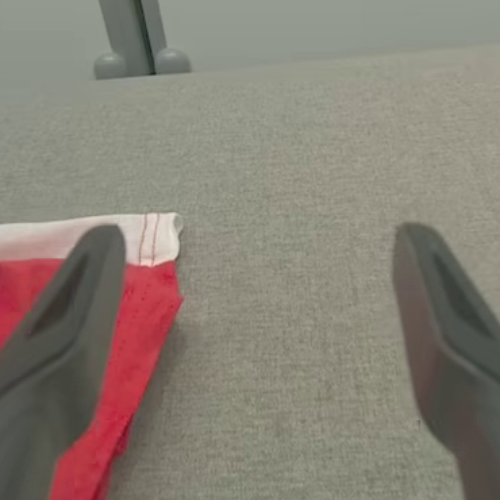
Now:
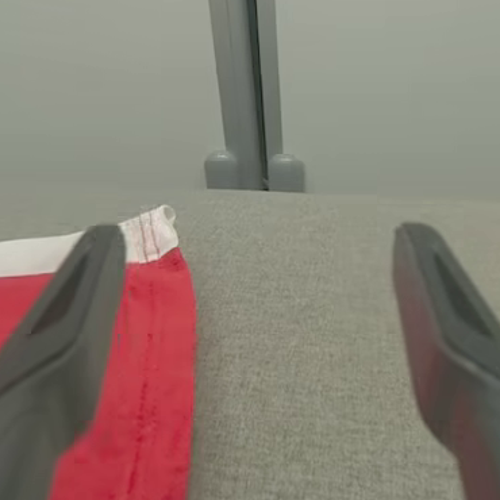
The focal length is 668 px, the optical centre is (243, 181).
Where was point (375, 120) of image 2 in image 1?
[247, 7]
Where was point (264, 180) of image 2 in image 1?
[151, 70]
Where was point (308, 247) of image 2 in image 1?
[184, 111]
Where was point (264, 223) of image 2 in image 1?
[145, 98]
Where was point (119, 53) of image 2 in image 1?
out of view
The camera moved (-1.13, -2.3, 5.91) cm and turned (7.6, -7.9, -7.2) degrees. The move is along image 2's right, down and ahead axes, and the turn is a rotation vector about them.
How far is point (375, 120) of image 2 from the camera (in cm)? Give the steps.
In image 1: (247, 7)
Lens distortion: small
With the camera's turn undone = (247, 7) rotated by (-7.6, 7.9, 7.2) degrees = (355, 105)
Parallax in x = 355 − 375 = -20 px
Pixels from centre = 355 − 243 = 112 px
Depth = (focal length × move right − pixels from centre × move ahead) ÷ parallax = (668 × (-1.13) − 112 × 5.91) ÷ (-20) = (-754.84 − 661.92) ÷ (-20) = -1416.76 ÷ (-20) = 70.8 cm
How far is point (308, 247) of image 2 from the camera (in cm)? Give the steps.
In image 1: (184, 111)
Lens distortion: small
With the camera's turn undone = (184, 111) rotated by (-7.6, 7.9, 7.2) degrees = (280, 199)
Parallax in y = 199 − 247 = -48 px
Pixels from centre = 199 − 181 = 18 px
Depth = (focal length × move down − pixels from centre × move ahead) ÷ parallax = (668 × (-2.3) − 18 × 5.91) ÷ (-48) = (-1536.4 − 106.38) ÷ (-48) = -1642.78 ÷ (-48) = 34.2 cm
